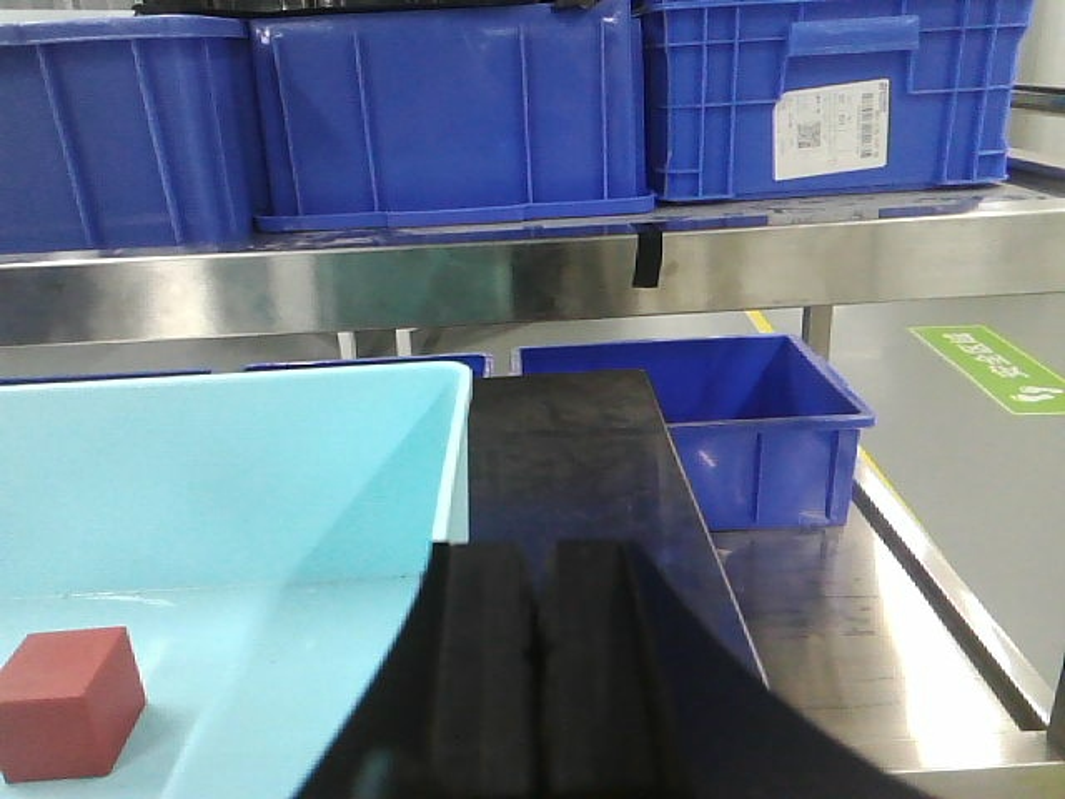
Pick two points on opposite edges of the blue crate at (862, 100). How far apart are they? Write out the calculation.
True size: about 31.2 cm
Edges: (648, 100), (1009, 100)
Size in pixels = 1009 - 648 = 361 px
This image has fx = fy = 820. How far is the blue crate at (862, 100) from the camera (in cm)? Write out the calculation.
Distance = focal length * true size / size in pixels = 820 * 31.2 / 361 = 70.9 cm
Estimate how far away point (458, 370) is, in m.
0.349
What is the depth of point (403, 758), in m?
0.075
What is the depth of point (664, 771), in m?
0.072
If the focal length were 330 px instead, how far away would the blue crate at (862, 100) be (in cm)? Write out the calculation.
Distance = focal length * true size / size in pixels = 330 * 31.2 / 361 = 28.5 cm
